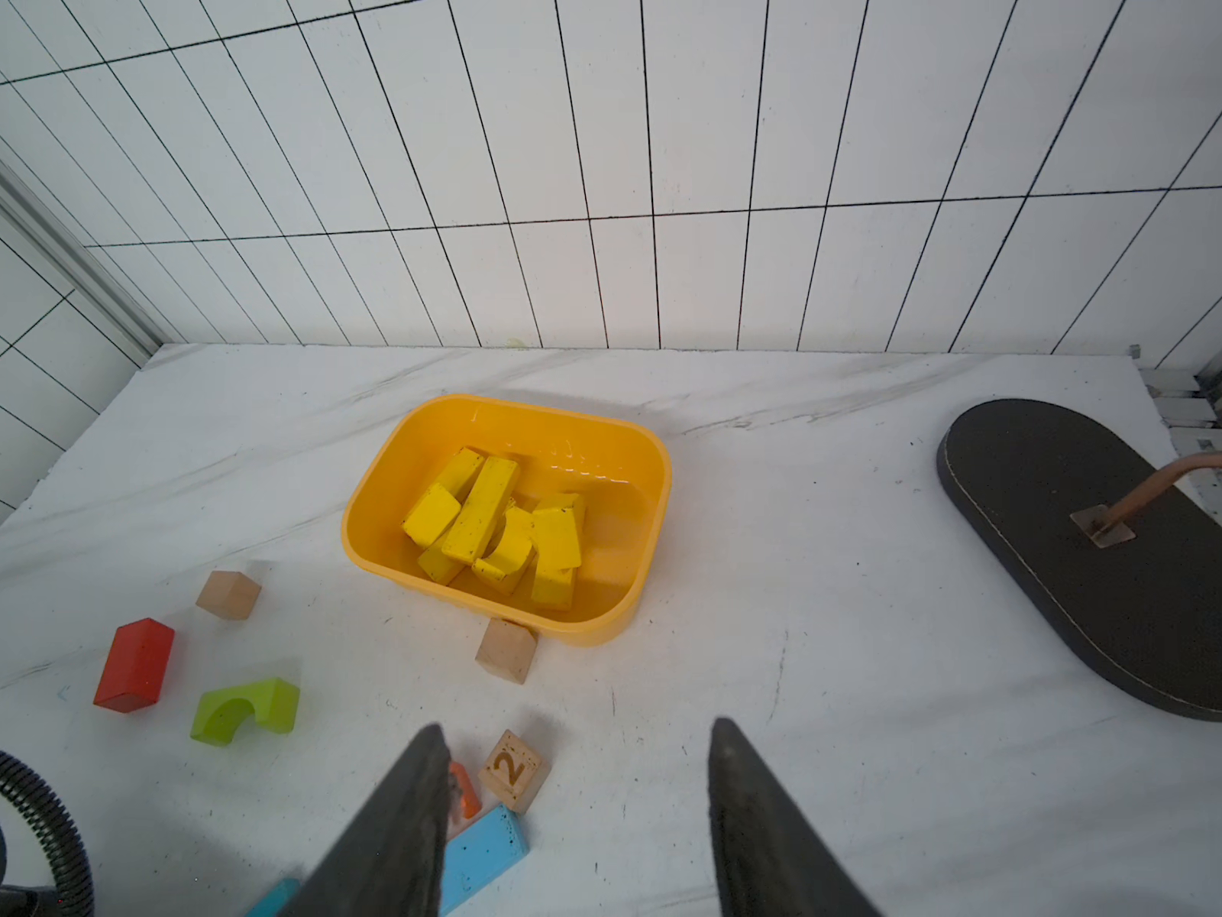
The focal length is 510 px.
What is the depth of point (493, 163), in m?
0.448
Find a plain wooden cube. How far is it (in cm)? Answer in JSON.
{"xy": [505, 654], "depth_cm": 35.6}
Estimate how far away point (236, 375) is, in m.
0.656
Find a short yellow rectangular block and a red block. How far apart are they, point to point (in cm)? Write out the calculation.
Short yellow rectangular block: at (469, 536), depth ~ 41.1 cm
Red block: at (133, 673), depth ~ 40.5 cm
Difference in the image plane ~ 28.3 cm
Depth difference = 41.1 - 40.5 = 0.6 cm
Distance = sqrt(difference in the image plane**2 + depth difference**2) = sqrt(28.3**2 + 0.6**2) = 28.3 cm
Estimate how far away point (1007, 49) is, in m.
0.314
